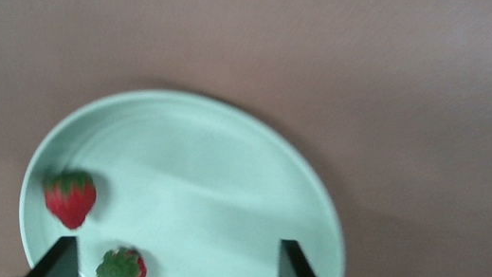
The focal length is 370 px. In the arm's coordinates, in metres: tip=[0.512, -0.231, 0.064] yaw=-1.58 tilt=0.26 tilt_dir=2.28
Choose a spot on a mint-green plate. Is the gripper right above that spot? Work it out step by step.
Mint-green plate: pixel (202, 188)
Going straight down, the gripper lands at: (206, 196)
Offset right in the image ≈ -0.003 m
Offset up in the image ≈ 0.005 m
Image right, in the arm's axes = (cos(yaw), sin(yaw)) = (cos(-1.58), sin(-1.58)) = (-0.009, -1.000)
Image up, in the arm's axes = (-sin(yaw), cos(yaw)) = (1.000, -0.009)
Move = offset right · image right + offset up · image up = -0.003 · (-0.009, -1.000) + 0.005 · (1.000, -0.009) = (0.005, 0.003) m
Goal = tip + move = (0.512, -0.231) + (0.005, 0.003) = (0.517, -0.228) m
Length of the move = √(0.005² + 0.003²) = 0.006 m
Lined up (within 0.02 m)? 0.006 < 0.02, so yes
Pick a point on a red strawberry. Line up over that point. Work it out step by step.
Red strawberry: pixel (69, 193)
Going straight down, the gripper lands at: (206, 196)
Offset right in the image ≈ -0.084 m
Offset up in the image ≈ 0.003 m
Image right, in the arm's axes = (cos(yaw), sin(yaw)) = (cos(-1.58), sin(-1.58)) = (-0.009, -1.000)
Image up, in the arm's axes = (-sin(yaw), cos(yaw)) = (1.000, -0.009)
Move = offset right · image right + offset up · image up = -0.084 · (-0.009, -1.000) + 0.003 · (1.000, -0.009) = (0.004, 0.084) m
Goal = tip + move = (0.512, -0.231) + (0.004, 0.084) = (0.516, -0.147) m
Length of the move = √(0.004² + 0.084²) = 0.084 m
Lined up already (within 0.02 m)? 0.084 ≥ 0.02, so no
